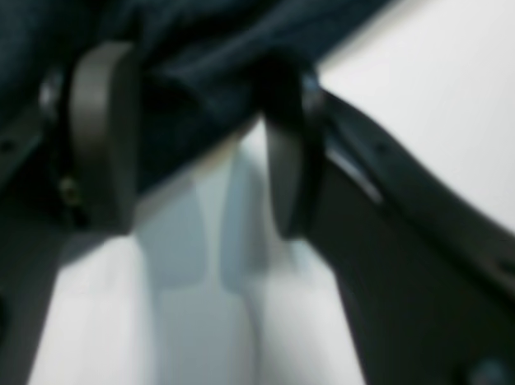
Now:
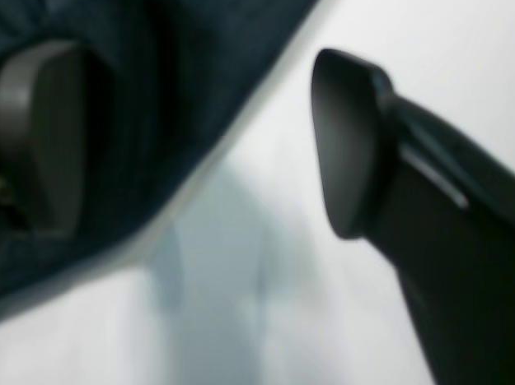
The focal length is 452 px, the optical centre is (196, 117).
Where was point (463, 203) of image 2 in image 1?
on the gripper
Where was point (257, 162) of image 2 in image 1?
hidden
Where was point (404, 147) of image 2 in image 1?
on the gripper
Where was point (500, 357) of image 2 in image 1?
on the gripper
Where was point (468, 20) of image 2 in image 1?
out of view
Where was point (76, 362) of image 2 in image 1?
out of view
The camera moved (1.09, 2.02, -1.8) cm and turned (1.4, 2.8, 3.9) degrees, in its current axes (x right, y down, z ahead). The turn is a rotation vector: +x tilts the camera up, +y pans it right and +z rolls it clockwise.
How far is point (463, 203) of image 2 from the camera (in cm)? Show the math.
Match in image 1: it moves with the camera, so can't triangulate
Depth ≈ 6.4 cm
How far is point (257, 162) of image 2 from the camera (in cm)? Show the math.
Match in image 1: hidden, so can't triangulate
Depth ≈ 13.5 cm
